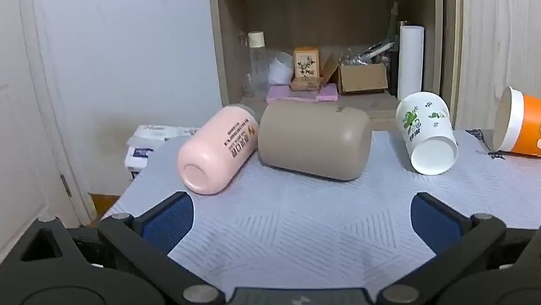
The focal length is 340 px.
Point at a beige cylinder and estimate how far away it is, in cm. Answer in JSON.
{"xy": [318, 139], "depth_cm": 33.1}
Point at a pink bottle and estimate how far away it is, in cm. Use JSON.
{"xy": [216, 152], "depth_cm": 32.4}
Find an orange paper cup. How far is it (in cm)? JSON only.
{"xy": [536, 127], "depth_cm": 32.5}
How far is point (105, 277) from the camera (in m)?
0.059
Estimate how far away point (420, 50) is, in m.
0.749
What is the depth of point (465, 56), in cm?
62.6
